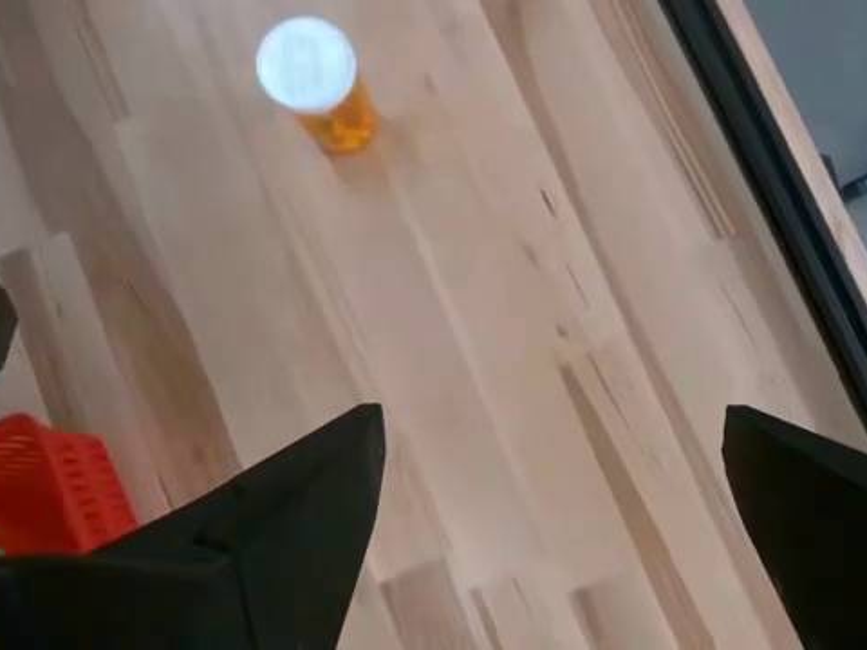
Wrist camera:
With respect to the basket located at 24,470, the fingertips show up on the right side of the frame.
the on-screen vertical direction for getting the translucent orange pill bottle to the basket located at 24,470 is down
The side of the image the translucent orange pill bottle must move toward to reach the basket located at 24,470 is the left.
